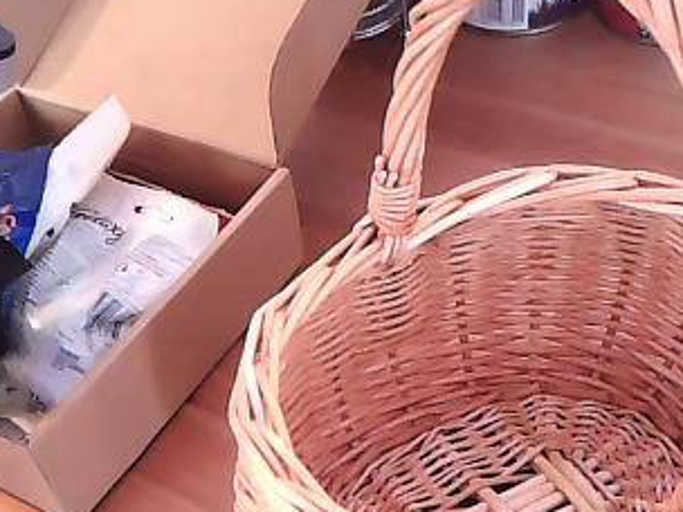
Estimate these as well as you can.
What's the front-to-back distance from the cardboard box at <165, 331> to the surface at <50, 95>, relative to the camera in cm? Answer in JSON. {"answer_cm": 14.4}
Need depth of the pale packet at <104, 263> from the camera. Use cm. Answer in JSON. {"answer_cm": 53.3}
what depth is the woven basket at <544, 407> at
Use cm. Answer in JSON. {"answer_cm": 47.0}
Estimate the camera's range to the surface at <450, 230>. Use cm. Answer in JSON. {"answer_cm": 41.4}
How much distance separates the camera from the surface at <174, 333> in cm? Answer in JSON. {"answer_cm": 47.1}
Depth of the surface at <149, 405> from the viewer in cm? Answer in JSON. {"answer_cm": 46.6}
